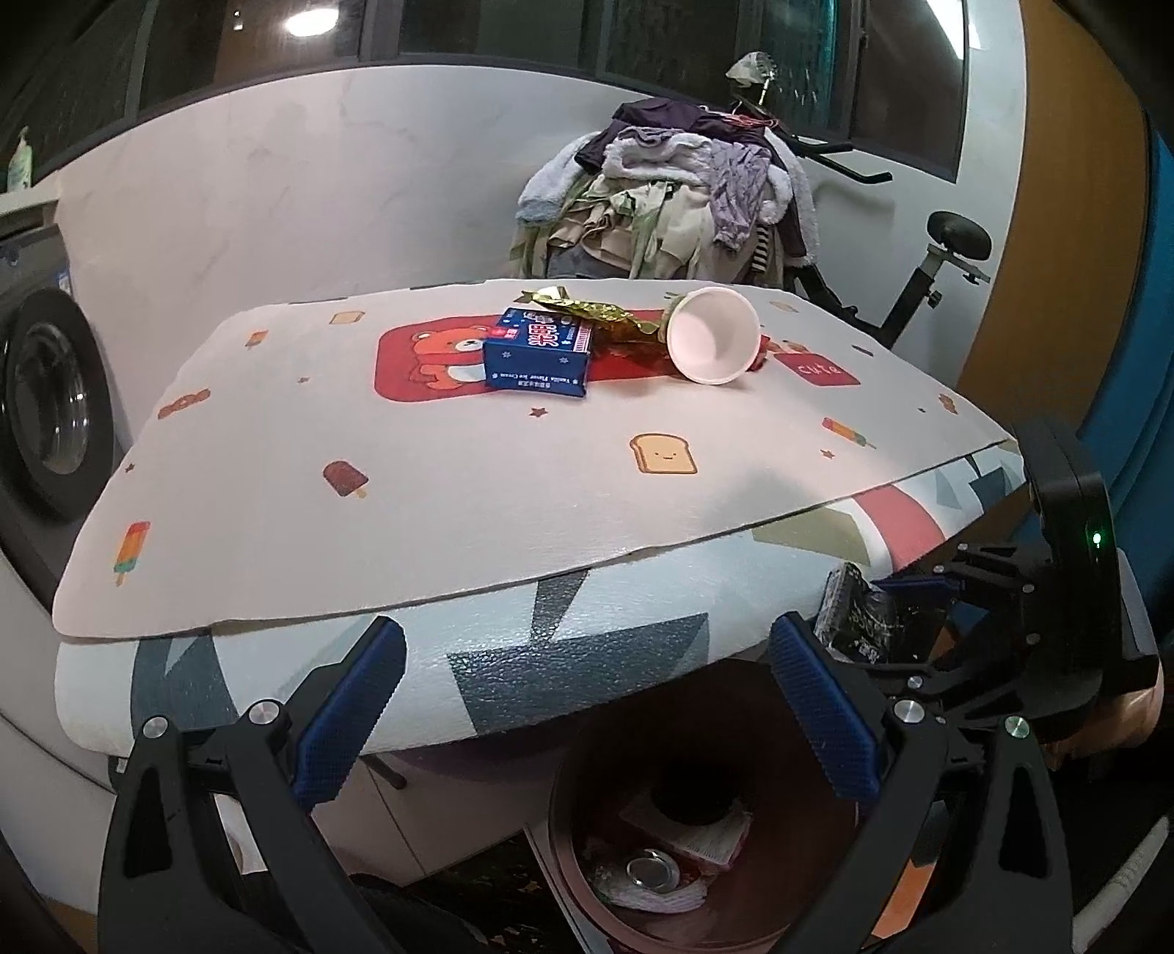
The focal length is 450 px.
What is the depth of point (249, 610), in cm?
16.9
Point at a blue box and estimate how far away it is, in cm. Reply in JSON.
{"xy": [539, 352], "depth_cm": 32.2}
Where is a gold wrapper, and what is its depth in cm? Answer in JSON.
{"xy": [587, 309], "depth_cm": 34.9}
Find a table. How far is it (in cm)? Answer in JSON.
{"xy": [456, 514], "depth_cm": 23.6}
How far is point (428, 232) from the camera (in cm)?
103.4
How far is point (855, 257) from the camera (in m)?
1.236
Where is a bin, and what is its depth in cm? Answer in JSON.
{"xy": [579, 873], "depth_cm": 21.5}
